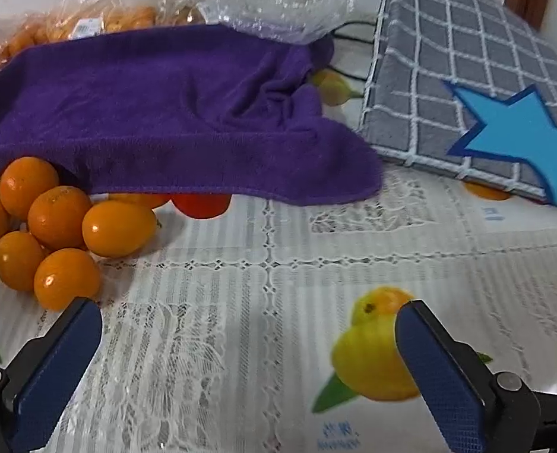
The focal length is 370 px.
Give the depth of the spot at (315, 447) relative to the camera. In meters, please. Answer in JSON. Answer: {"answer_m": 0.132}
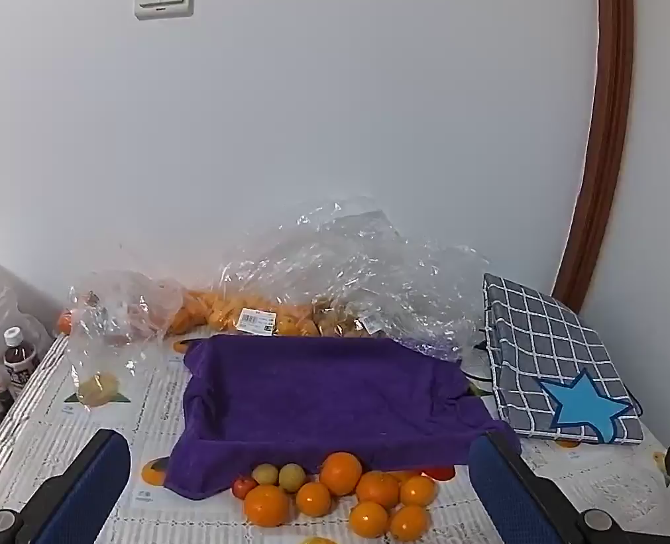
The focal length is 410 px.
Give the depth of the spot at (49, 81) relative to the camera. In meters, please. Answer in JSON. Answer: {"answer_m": 0.488}
